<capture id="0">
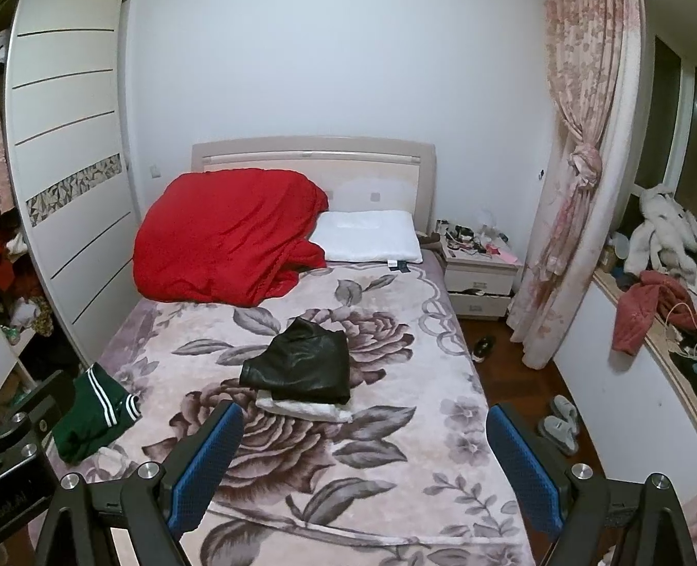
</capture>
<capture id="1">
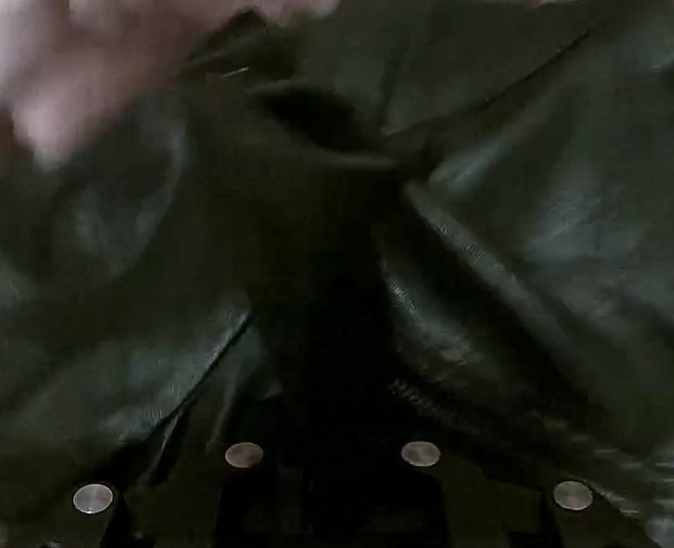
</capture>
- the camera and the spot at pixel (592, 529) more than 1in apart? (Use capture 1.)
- Yep
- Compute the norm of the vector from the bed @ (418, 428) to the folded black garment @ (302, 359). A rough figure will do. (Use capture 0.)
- 14in
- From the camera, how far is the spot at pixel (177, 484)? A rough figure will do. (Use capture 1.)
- 3in
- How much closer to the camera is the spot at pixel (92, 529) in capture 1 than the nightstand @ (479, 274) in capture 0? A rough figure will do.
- 62in
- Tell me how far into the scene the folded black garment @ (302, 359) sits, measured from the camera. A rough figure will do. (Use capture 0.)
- 32in
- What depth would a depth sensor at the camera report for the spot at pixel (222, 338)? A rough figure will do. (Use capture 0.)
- 41in
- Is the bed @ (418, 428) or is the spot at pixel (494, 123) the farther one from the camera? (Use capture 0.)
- The spot at pixel (494, 123)
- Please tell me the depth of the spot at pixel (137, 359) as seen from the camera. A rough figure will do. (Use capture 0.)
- 36in
